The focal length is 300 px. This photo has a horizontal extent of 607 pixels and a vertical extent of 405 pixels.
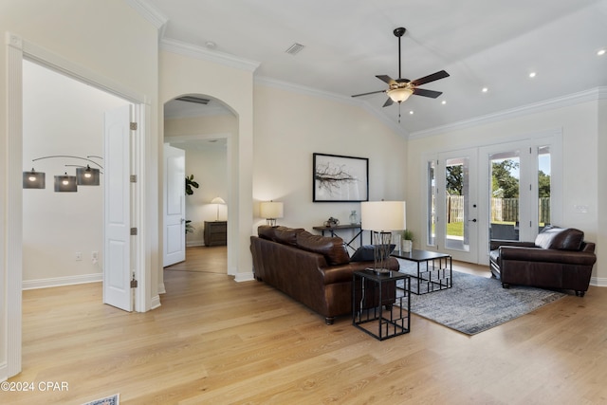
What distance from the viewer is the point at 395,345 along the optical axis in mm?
2707

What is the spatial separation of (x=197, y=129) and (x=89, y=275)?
3.00 meters

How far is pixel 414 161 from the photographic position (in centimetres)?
741

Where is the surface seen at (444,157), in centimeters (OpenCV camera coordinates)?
(321, -101, 680)

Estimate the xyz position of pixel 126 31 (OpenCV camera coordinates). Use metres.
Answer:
(-1.97, -1.90, 3.32)

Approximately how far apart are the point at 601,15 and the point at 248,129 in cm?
472

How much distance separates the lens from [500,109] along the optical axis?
571 cm

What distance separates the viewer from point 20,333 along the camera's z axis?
2.26 m

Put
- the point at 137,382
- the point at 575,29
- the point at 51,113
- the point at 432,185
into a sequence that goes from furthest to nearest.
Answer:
1. the point at 432,185
2. the point at 51,113
3. the point at 575,29
4. the point at 137,382

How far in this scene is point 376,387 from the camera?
211 cm

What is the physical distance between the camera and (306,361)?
2.44m

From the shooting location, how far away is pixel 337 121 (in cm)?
637

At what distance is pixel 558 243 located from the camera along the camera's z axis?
429 centimetres

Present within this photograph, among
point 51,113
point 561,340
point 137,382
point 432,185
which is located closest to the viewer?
point 137,382

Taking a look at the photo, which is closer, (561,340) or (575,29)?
(561,340)

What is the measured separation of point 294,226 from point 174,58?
3364 millimetres

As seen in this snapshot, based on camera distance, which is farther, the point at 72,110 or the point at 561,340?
the point at 72,110

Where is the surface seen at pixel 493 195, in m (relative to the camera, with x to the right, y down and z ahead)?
(3.78, -0.13, 5.94)

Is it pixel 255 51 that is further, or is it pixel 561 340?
pixel 255 51

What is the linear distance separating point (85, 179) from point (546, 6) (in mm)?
6669

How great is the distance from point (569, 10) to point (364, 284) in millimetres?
4032

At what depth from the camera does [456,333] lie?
9.76ft

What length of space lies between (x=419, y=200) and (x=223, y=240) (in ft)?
18.1
